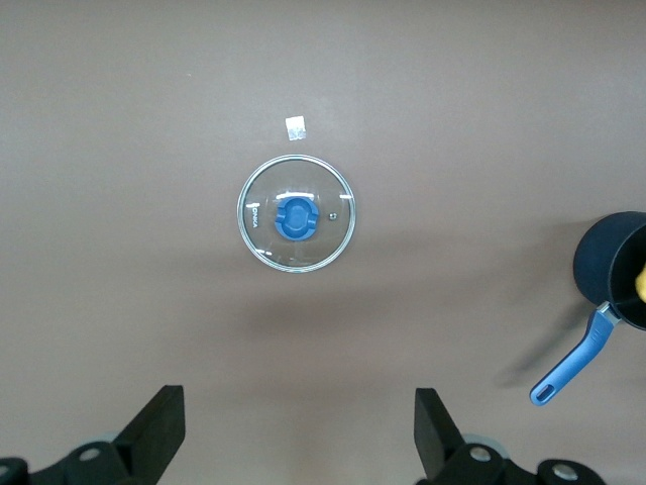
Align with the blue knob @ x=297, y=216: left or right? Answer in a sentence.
I'd say left.

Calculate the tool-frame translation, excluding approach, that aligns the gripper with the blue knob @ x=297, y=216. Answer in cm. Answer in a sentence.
The gripper should go 2.9cm to the left and 7.1cm up.

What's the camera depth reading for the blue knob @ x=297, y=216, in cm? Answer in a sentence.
That's 52.9cm.

